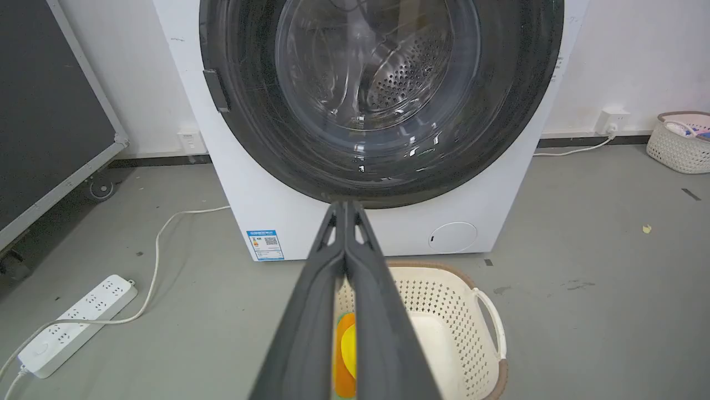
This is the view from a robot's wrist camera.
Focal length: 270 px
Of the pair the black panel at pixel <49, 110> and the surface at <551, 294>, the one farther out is the black panel at pixel <49, 110>.
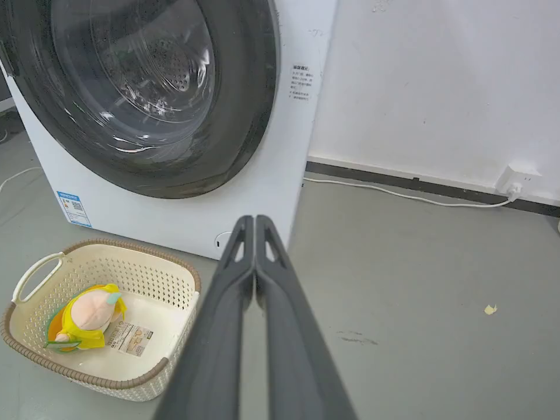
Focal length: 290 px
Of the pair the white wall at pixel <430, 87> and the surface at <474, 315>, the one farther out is the white wall at pixel <430, 87>.
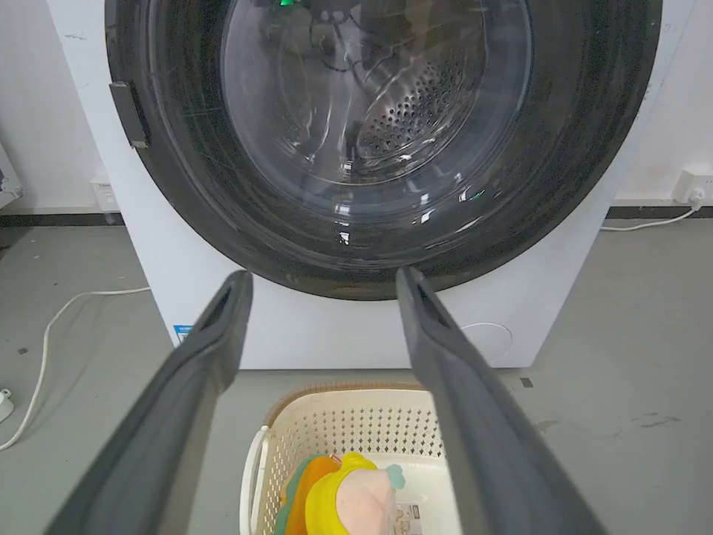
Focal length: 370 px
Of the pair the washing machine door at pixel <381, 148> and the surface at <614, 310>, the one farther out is the surface at <614, 310>.
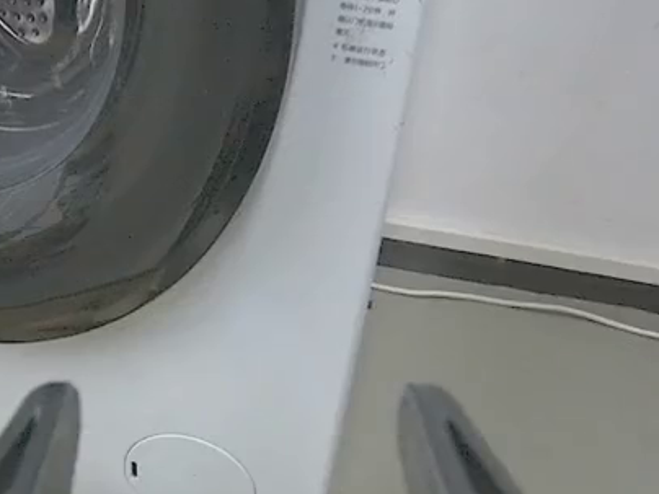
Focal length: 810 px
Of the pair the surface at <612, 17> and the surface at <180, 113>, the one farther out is the surface at <612, 17>.
